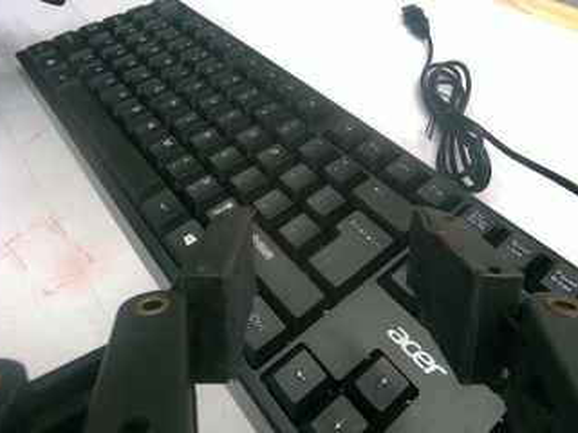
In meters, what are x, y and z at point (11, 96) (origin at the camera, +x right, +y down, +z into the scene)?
(-0.189, -0.082, 0.269)

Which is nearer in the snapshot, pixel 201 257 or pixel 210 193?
pixel 201 257

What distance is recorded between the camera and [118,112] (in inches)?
8.87

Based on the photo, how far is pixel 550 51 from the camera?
0.292m

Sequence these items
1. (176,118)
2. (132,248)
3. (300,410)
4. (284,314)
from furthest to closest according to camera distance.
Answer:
(176,118), (132,248), (284,314), (300,410)

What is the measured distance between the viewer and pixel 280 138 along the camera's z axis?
20.2cm

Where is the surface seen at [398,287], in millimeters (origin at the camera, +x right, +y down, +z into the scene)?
(42, 27, 149)

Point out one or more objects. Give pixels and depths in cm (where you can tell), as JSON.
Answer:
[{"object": "cable", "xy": [457, 136]}, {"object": "keyboard", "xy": [214, 116], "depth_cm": 21.8}]

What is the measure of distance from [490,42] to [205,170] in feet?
0.835

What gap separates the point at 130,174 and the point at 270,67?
0.355 feet

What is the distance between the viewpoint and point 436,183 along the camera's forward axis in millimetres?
177

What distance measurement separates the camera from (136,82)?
0.241 meters

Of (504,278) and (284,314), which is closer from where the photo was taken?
(504,278)

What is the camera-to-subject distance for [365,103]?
25.5 cm

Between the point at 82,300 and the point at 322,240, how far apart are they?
0.107m

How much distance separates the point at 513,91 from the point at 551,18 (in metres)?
0.143

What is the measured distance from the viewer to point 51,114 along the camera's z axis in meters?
0.256

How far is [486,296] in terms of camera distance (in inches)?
2.76
